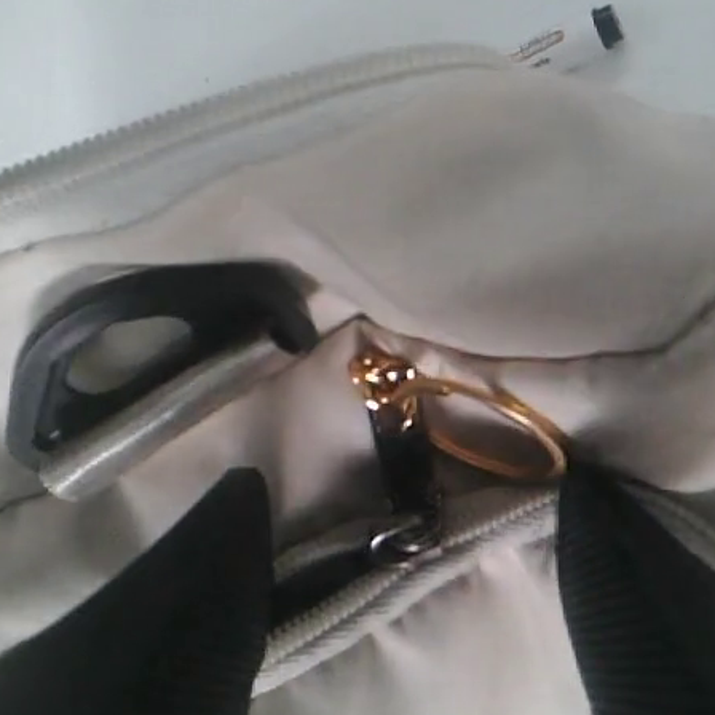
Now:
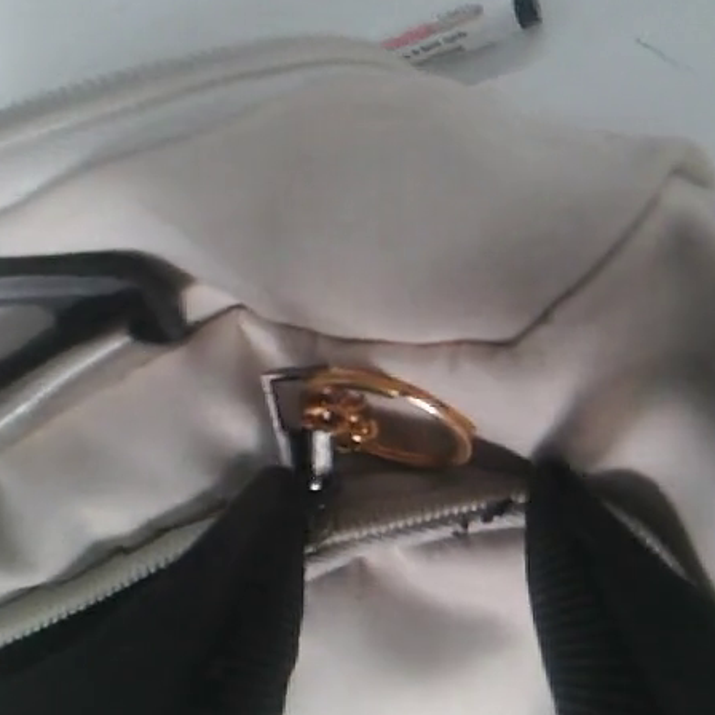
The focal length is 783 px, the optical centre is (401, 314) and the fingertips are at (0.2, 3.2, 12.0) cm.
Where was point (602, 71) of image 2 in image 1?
[694, 80]
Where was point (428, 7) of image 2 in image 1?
[508, 39]
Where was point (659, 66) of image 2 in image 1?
out of view
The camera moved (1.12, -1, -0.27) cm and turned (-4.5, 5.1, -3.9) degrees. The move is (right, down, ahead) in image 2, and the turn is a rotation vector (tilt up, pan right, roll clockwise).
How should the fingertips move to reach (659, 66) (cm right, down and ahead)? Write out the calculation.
Same point in image 1: out of view, so can't triangulate
Depth ≈ 25.4 cm
Right of the camera = (x − centre x) × depth / focal length = (659 − 401) × 25.4 / 783 = 8.4 cm
Down from the camera = (y − centre y) × depth / focal length = (66 − 314) × 25.4 / 783 = -8.0 cm
From the fingertips = (right, down, depth) − fingertips = (8.4, -8.0, 25.4) − (0.2, 3.2, 12.0) = (8.2, -11.2, 13.4) cm
If I closed now, would that point be between the fingertips? no
